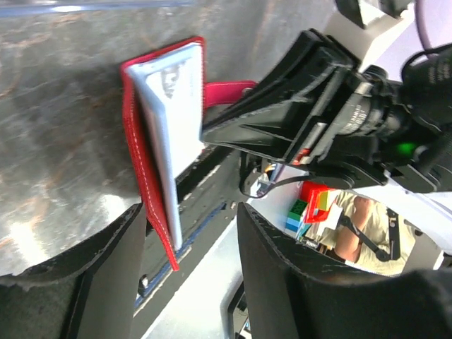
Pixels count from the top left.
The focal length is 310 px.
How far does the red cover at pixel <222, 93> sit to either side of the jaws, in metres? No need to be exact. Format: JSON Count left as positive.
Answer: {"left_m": -0.03}
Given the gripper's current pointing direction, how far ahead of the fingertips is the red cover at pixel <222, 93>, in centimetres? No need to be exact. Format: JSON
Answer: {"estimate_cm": 15}
